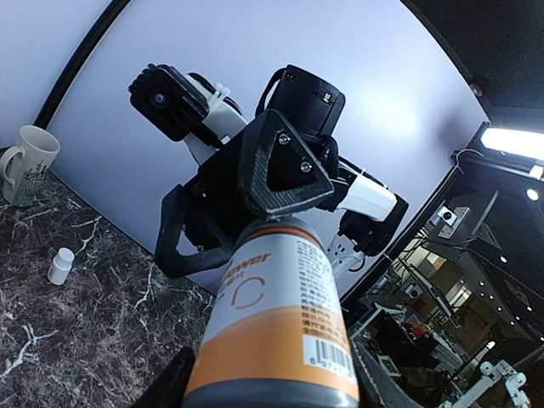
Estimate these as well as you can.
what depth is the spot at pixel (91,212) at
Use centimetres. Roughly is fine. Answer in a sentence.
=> Seen from the camera, the spot at pixel (91,212) lies at a depth of 62 centimeters.
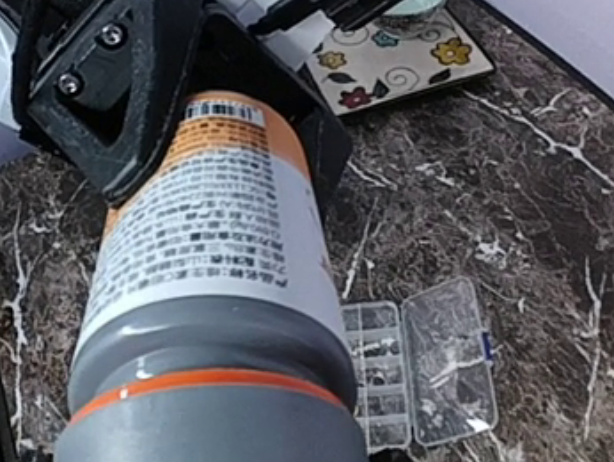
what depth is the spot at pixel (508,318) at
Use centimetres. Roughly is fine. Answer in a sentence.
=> Seen from the camera, the spot at pixel (508,318) lies at a depth of 51 centimeters.
